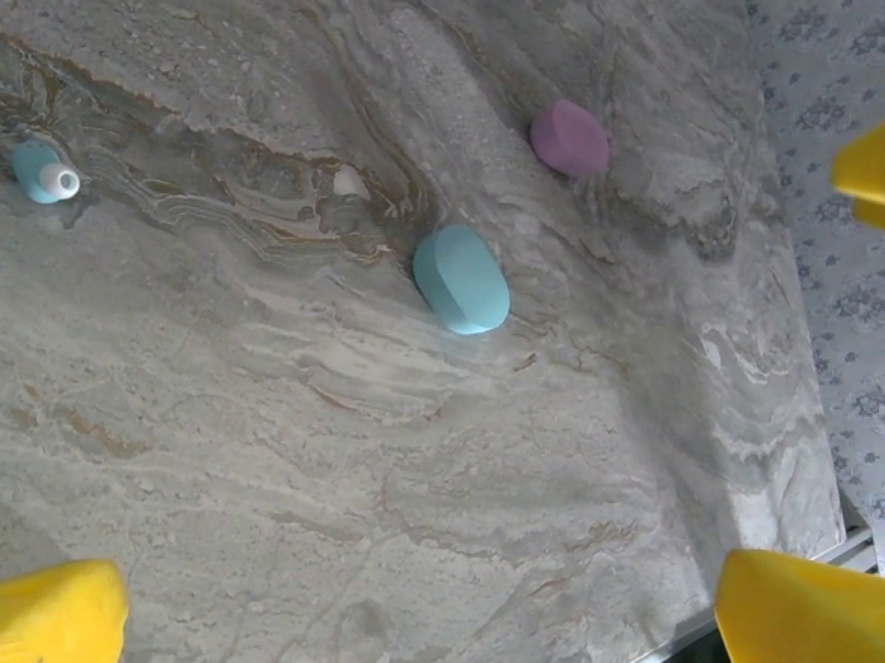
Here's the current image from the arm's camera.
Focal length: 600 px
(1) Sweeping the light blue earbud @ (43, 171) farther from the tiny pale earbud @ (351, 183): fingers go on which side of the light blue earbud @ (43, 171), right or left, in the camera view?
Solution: Right
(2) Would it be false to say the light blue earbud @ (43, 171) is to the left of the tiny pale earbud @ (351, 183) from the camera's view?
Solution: No
